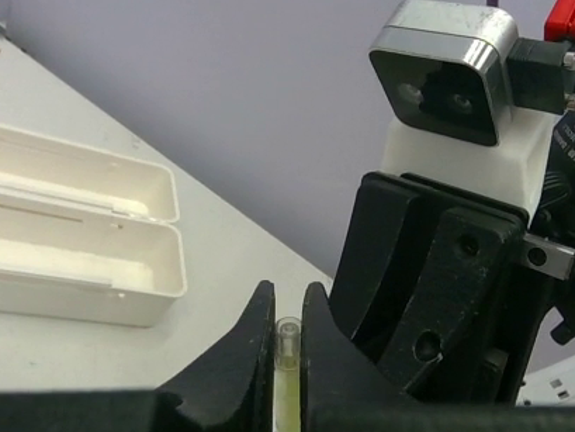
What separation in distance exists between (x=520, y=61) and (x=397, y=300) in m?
0.085

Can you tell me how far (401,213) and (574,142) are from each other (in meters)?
0.095

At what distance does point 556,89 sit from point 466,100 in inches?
1.02

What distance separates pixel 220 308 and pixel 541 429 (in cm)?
60.0

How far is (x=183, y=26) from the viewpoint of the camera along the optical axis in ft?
2.443

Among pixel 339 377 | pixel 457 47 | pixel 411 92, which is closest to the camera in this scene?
pixel 339 377

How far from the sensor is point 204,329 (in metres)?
0.584

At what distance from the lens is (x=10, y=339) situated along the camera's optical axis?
477 millimetres

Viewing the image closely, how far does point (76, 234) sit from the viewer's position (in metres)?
0.560

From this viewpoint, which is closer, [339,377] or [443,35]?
[339,377]

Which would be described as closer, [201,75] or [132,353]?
[132,353]

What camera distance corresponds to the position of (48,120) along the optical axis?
715 millimetres

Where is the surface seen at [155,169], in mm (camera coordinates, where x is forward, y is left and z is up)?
(649, 153, 54)

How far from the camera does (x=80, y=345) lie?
1.657 ft

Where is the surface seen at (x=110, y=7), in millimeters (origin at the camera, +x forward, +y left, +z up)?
(779, 245, 289)

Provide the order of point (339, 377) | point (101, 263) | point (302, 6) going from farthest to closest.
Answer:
point (302, 6) > point (101, 263) > point (339, 377)

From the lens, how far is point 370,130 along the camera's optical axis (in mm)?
697

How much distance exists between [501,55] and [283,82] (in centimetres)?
58.2

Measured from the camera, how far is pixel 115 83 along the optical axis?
32.37 inches

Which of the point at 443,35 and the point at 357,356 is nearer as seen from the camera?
the point at 357,356

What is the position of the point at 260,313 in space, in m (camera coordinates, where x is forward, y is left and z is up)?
(0.126, 0.006, -0.022)

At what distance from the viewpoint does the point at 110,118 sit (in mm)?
780

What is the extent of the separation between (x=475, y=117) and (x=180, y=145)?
687mm
